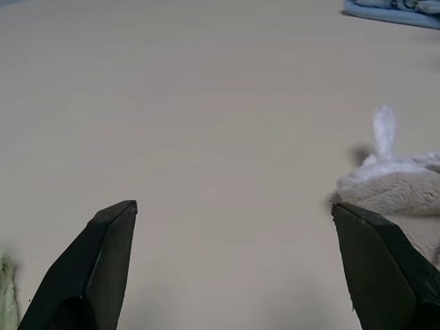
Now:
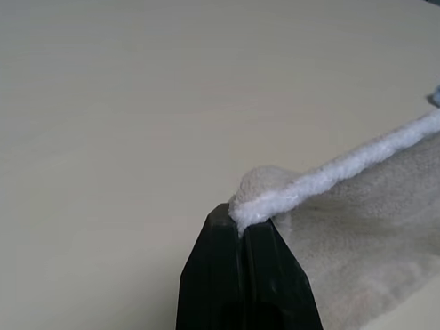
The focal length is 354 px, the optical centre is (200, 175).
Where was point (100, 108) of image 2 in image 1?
[14, 79]
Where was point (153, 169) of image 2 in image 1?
[64, 108]
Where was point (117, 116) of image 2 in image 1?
[31, 81]
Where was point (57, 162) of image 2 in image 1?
out of view
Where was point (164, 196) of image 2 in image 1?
[74, 124]
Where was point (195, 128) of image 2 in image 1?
[108, 73]
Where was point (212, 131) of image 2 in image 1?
[125, 72]
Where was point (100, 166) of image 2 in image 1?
[10, 117]
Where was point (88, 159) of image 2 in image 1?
out of view
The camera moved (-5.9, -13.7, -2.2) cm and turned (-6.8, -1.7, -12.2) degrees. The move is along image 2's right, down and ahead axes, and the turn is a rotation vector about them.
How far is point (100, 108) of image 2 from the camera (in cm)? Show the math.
Match in image 1: (14, 79)
Lens distortion: small
Without the rotation = (14, 79) rotated by (6.8, 1.7, 12.2) degrees = (48, -4)
Disparity in y = -4 − 108 = -112 px
Pixels from centre = -4 − 175 = -179 px
Depth = (focal length × move down − pixels from centre × move ahead) ÷ disparity = (354 × (-13.7) − (-179) × (-2.2)) ÷ (-112) = (-4849.8 − 393.8) ÷ (-112) = -5243.6 ÷ (-112) = 46.8 cm
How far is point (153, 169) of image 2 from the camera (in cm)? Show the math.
Match in image 1: (64, 108)
Lens distortion: small
Without the rotation = (64, 108) rotated by (6.8, 1.7, 12.2) degrees = (93, 37)
Disparity in y = 37 − 169 = -132 px
Pixels from centre = 37 − 175 = -138 px
Depth = (focal length × move down − pixels from centre × move ahead) ÷ disparity = (354 × (-13.7) − (-138) × (-2.2)) ÷ (-132) = (-4849.8 − 303.6) ÷ (-132) = -5153.4 ÷ (-132) = 39.0 cm
